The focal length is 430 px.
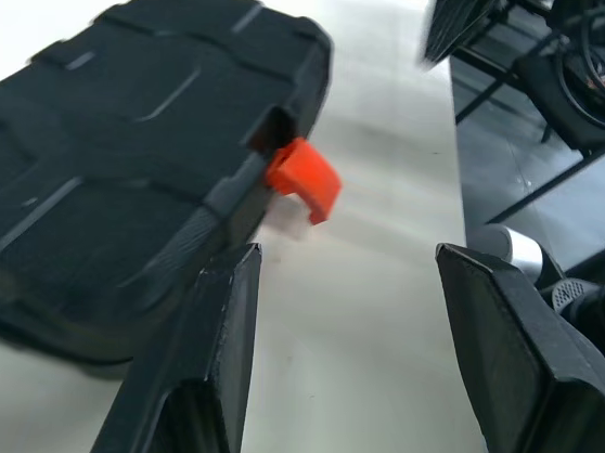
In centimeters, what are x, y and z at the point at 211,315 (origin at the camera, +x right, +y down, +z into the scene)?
(-1.4, 1.4, 6.7)

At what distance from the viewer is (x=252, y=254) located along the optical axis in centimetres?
8.9

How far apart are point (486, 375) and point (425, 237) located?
7.13 inches

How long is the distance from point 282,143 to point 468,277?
5.65 inches

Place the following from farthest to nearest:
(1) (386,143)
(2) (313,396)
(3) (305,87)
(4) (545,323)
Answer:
(1) (386,143) → (3) (305,87) → (2) (313,396) → (4) (545,323)

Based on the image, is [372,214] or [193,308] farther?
[372,214]

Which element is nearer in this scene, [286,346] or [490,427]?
[490,427]

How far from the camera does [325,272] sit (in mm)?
220

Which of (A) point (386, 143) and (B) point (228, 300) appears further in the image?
(A) point (386, 143)

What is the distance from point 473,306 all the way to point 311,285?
0.449 ft

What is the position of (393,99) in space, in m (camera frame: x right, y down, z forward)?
(0.070, -0.099, 0.333)

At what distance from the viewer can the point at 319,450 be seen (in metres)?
0.167

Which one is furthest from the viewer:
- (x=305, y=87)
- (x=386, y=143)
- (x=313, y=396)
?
(x=386, y=143)

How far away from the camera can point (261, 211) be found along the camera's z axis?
0.213m

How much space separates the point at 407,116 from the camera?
322 millimetres

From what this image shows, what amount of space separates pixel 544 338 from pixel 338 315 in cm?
14.8

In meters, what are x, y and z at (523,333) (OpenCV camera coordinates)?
(0.033, 0.016, 0.062)

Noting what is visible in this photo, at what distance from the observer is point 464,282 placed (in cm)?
8.5

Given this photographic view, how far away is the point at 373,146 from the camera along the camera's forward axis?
0.291 m

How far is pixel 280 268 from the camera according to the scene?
0.216 m

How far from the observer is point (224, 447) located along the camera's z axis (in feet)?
0.210

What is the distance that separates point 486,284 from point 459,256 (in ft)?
0.046
